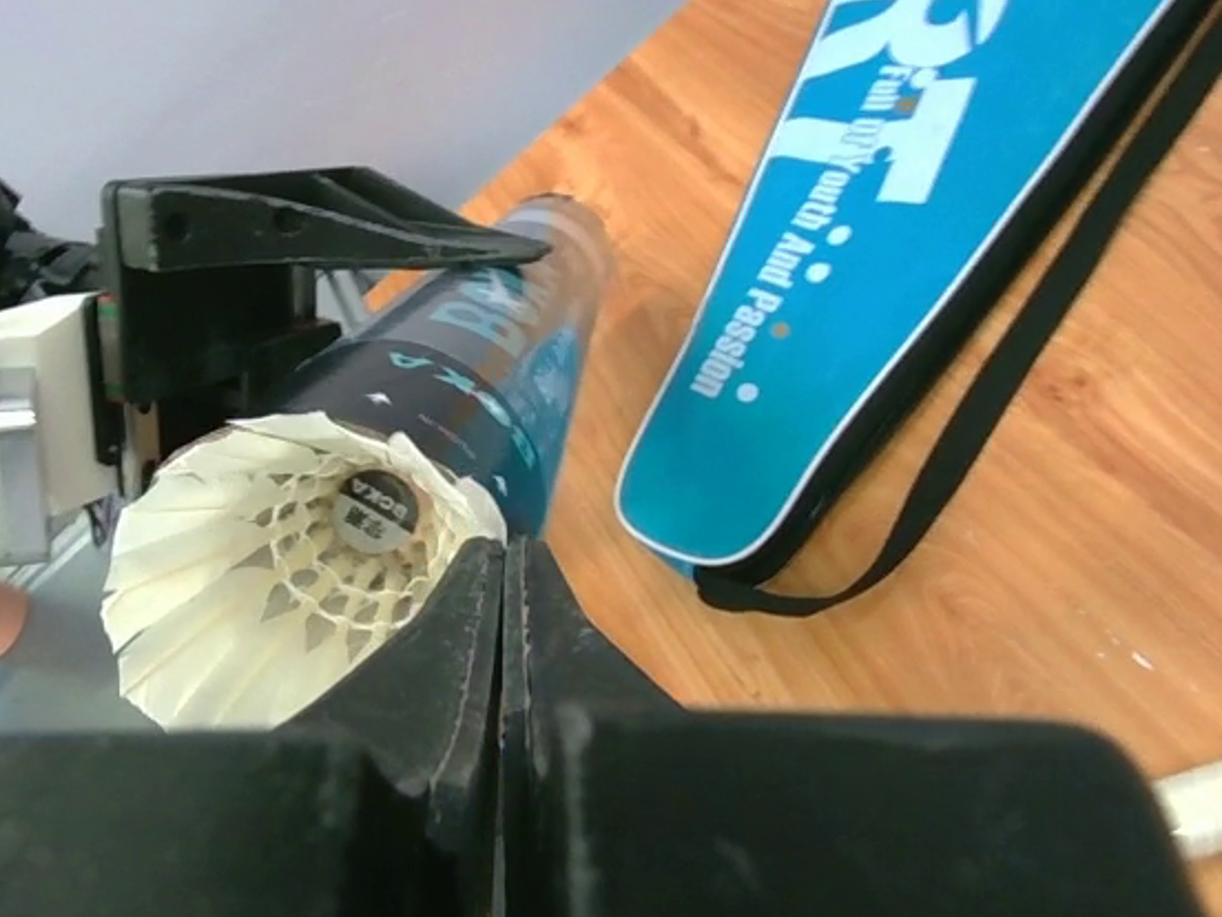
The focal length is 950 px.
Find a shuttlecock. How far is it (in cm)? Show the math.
Location: (295, 530)
Endpoints: (120, 688), (406, 439)
Span in the image = sqrt((406 - 120)^2 + (688 - 439)^2) = 379 px
Real span ≈ 6.2 cm
Depth = focal length * real span / span in the image = 950 * 6.2 / 379 = 15.5 cm
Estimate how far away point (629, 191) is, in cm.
63.1
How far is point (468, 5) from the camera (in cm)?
68.3
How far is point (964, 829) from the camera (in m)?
0.032
